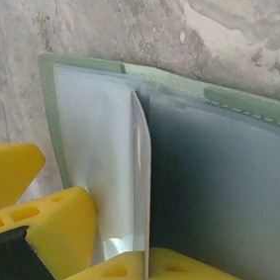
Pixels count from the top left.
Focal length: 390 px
* **the surface at (158, 115) depth (from camera):** 0.11m
* **nearer item, the surface at (221, 147) vs the surface at (26, 176):** the surface at (221, 147)
* **the surface at (237, 27) vs the surface at (93, 98) farther:** the surface at (93, 98)
* **distance from the surface at (221, 147) to the surface at (26, 176):** 0.17m
* **the surface at (269, 29) depth value:** 0.07m
* **distance camera to the surface at (264, 112):** 0.08m
* **the surface at (237, 27) to the surface at (93, 98) straight line:** 0.07m
